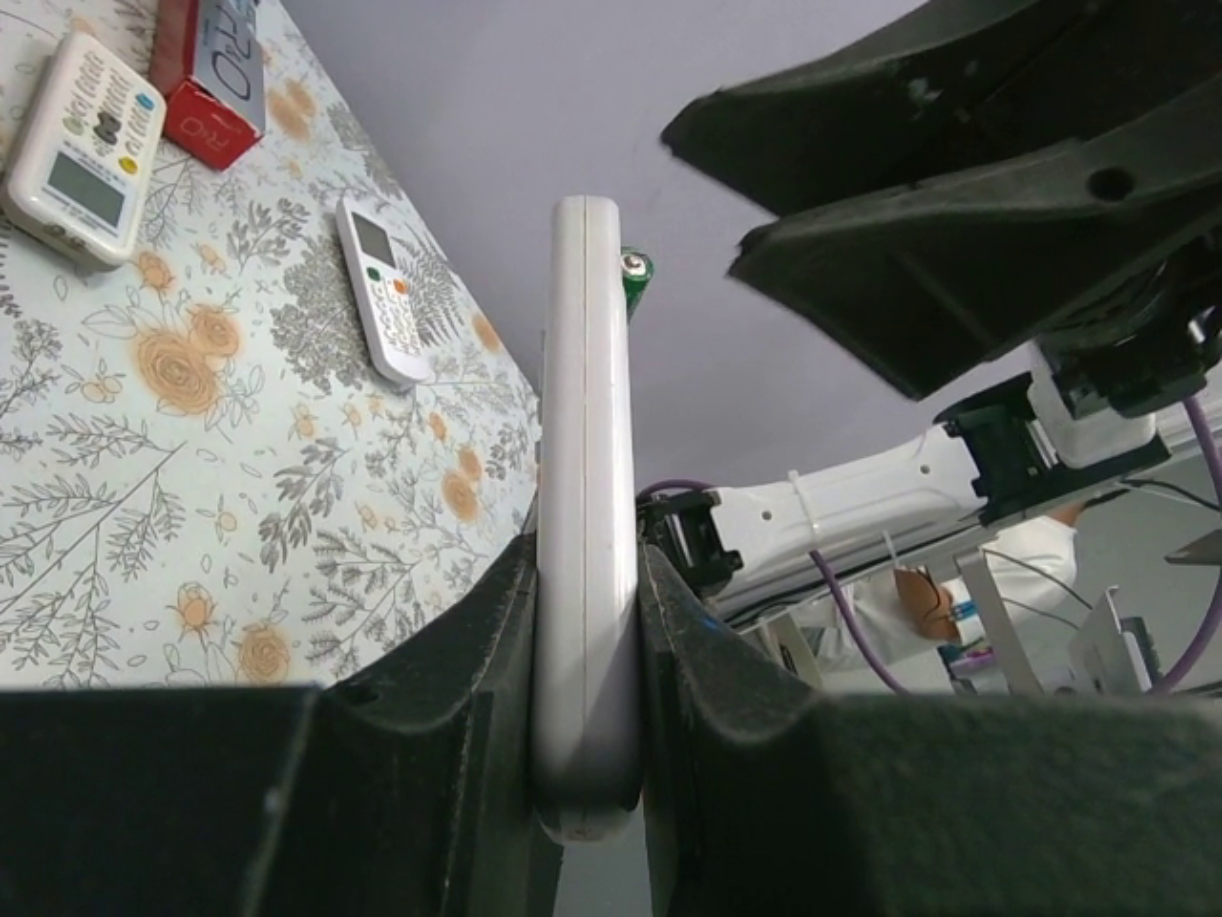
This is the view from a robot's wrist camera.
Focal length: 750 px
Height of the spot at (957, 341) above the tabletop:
0.298 metres.
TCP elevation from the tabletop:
0.212 metres.
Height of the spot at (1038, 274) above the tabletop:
0.320 metres.
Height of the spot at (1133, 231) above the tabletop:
0.339 metres.
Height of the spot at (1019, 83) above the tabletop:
0.338 metres.
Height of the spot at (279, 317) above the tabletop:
0.000 metres.
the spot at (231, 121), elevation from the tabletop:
0.036 metres.
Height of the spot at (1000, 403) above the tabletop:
0.358 metres.
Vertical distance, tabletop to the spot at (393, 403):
0.000 metres.
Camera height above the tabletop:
0.269 metres.
